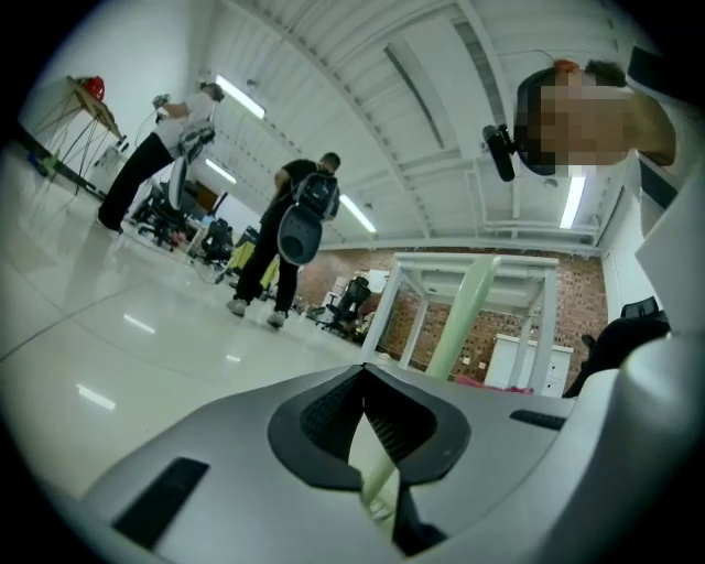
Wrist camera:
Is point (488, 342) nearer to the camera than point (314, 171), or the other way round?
point (314, 171)
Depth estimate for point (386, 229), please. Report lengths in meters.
4.27
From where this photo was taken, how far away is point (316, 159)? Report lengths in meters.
2.83
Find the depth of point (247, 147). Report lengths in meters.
2.88
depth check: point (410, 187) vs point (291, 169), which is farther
point (410, 187)
